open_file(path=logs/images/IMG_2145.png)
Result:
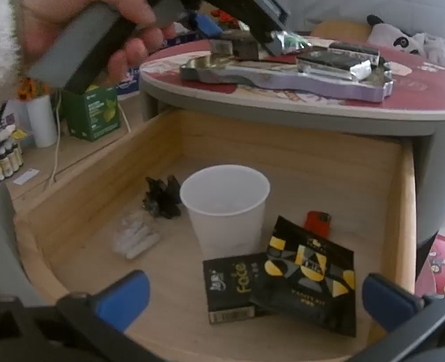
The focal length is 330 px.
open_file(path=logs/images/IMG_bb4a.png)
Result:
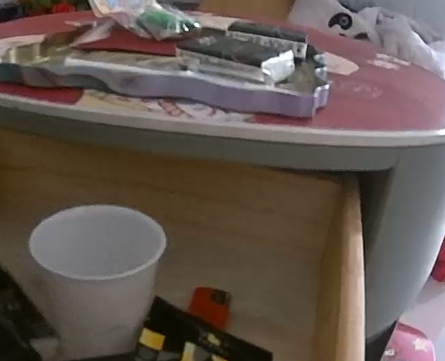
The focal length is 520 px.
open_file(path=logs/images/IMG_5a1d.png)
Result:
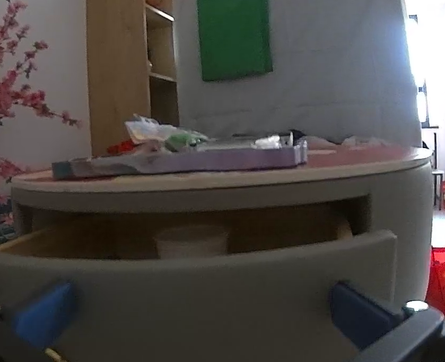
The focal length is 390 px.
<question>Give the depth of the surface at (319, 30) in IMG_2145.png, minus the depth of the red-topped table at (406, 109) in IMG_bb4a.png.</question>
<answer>1.343 meters</answer>
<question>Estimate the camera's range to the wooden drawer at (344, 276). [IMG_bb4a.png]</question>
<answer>0.245 meters</answer>
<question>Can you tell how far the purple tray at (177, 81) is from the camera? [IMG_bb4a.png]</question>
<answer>0.267 meters</answer>
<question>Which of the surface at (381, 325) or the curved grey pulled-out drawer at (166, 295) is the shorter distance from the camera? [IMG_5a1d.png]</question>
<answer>the surface at (381, 325)</answer>
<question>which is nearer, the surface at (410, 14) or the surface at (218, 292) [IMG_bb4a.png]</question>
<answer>the surface at (218, 292)</answer>
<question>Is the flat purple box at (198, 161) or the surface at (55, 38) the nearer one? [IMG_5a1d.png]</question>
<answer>the flat purple box at (198, 161)</answer>
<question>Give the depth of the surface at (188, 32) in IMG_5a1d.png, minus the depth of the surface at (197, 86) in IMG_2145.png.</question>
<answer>1.728 meters</answer>
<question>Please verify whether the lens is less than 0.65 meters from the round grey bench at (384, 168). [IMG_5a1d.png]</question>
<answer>yes</answer>
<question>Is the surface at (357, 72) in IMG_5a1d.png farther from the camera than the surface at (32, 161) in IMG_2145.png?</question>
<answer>yes</answer>
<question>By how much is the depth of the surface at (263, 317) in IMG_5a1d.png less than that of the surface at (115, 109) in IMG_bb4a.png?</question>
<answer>0.121 meters</answer>
